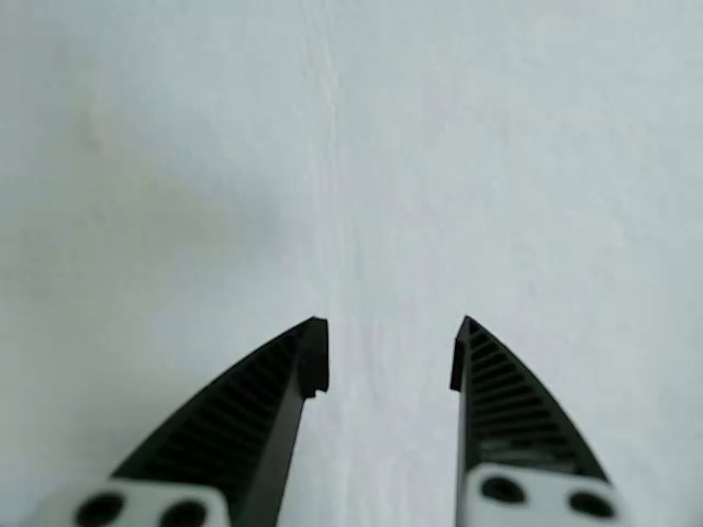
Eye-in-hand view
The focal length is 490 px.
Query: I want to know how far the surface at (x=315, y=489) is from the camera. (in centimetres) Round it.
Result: 22 centimetres
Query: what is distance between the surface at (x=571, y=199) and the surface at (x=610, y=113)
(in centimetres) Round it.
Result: 4 centimetres
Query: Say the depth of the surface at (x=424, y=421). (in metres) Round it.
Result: 0.21 metres
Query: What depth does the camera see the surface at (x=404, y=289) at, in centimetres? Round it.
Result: 21 centimetres
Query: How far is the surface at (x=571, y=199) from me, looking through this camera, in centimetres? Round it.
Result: 20 centimetres
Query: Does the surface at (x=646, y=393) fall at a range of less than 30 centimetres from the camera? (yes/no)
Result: Yes
